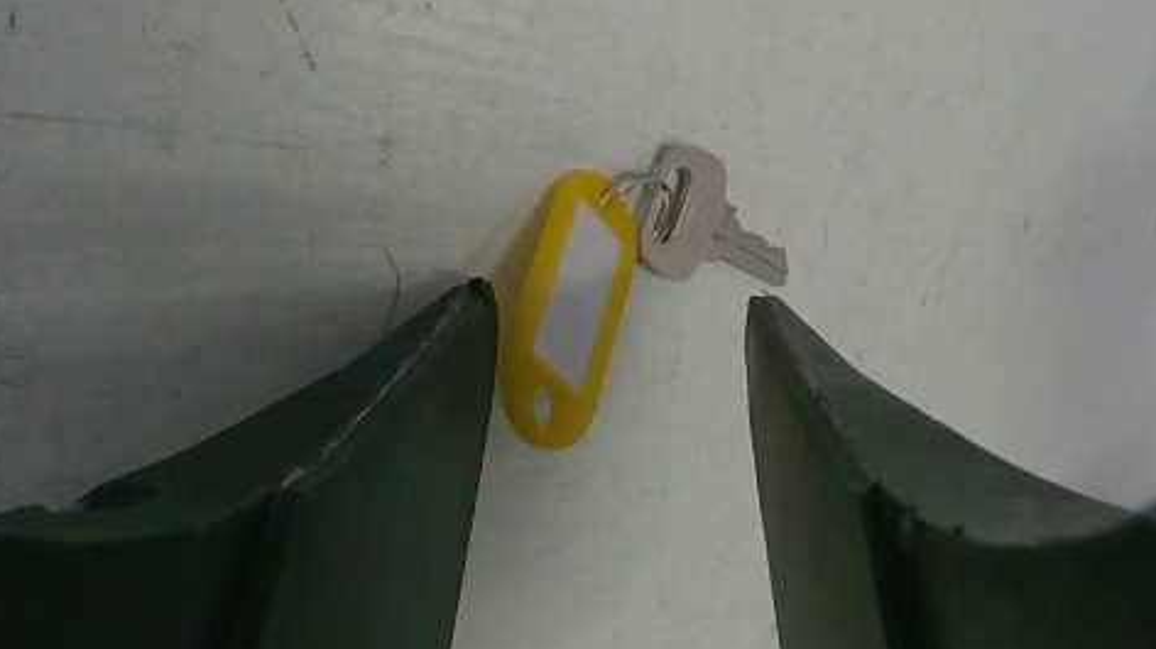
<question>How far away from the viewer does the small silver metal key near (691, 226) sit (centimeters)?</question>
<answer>18.3</answer>
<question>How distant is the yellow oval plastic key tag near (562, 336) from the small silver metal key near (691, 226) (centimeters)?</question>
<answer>4.2</answer>
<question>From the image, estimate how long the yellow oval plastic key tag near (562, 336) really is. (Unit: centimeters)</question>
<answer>4.6</answer>
